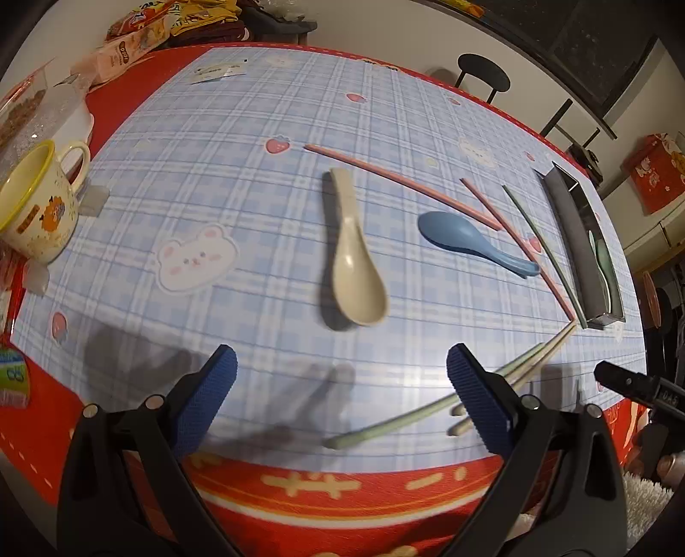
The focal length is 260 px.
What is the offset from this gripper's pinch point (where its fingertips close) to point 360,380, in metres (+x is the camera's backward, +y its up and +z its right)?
(-0.035, -0.035, 0.012)

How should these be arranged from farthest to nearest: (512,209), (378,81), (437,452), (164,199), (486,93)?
(486,93)
(378,81)
(512,209)
(164,199)
(437,452)

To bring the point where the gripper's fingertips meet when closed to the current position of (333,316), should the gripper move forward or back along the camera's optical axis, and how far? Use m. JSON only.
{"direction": "forward", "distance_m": 0.050}

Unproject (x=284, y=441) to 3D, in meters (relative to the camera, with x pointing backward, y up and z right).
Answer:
(-0.139, -0.104, -0.037)

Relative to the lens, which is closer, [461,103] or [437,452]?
[437,452]

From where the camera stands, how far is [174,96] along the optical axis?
254 mm

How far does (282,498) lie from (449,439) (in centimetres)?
12.5

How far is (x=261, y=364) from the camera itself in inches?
6.18

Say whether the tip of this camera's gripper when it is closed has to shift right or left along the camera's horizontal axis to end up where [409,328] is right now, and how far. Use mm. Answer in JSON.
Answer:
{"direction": "right", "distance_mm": 49}

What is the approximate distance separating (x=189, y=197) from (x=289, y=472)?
0.225 m

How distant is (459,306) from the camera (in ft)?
0.672

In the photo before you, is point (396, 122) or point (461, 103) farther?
point (461, 103)

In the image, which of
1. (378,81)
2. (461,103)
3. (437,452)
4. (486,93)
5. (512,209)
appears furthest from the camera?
(486,93)

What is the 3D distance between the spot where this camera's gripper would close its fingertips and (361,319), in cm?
3.5

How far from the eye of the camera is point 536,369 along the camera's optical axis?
19.4 cm

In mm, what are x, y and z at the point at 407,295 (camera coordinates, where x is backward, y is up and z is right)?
(-199, -16, 50)

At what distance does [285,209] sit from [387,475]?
21.6 cm

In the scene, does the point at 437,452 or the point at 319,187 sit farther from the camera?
the point at 319,187

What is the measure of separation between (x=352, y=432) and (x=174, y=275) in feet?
0.546

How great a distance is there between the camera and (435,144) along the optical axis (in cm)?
29.8

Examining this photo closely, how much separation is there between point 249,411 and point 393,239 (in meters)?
0.171

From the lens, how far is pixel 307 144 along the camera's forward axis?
0.795ft

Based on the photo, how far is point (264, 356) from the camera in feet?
0.523

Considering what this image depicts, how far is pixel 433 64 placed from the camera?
2.934ft

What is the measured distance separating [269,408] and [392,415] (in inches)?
3.22

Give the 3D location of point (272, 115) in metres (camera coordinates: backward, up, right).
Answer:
(-0.260, 0.186, -0.081)

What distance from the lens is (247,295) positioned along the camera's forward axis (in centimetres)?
17.3
